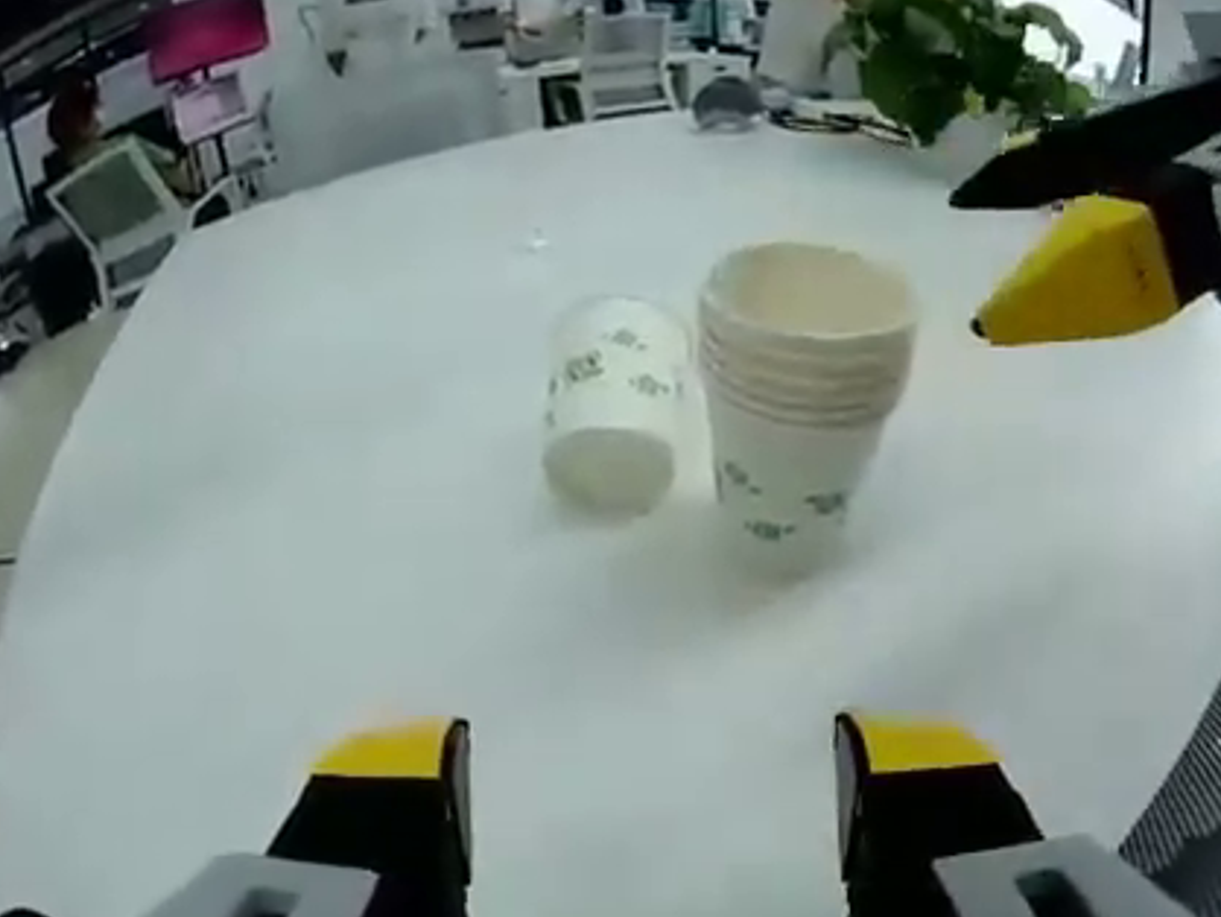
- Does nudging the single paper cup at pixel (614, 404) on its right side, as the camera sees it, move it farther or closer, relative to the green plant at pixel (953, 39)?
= farther
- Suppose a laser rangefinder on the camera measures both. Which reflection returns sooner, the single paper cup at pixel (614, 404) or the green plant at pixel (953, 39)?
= the single paper cup
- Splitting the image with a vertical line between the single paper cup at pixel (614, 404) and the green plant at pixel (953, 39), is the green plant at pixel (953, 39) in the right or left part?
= right
